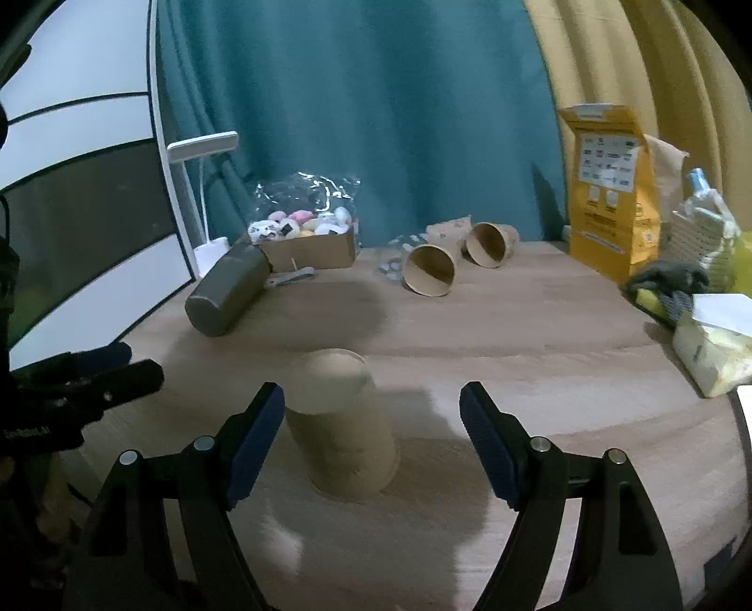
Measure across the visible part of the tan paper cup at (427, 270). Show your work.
True span ≈ 7.4 cm
Endpoints: (402, 270), (456, 270)
Span in pixels = 456 - 402 = 54 px
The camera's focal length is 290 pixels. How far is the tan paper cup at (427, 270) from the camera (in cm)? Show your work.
Depth = focal length × true span / span in pixels = 290 × 7.4 / 54 = 39.7 cm
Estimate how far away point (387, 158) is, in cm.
53.4
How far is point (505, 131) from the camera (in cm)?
43.1
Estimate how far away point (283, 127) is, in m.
0.501
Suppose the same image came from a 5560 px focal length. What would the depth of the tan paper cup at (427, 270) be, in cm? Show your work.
Depth = focal length × true span / span in pixels = 5560 × 7.4 / 54 = 761.9 cm
